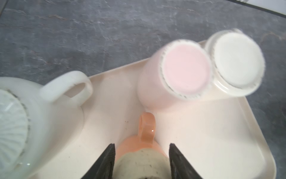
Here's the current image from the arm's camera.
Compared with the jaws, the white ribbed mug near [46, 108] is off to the left.
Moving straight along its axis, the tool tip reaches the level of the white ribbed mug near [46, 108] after 1.6 centimeters.
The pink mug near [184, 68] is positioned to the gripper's right.
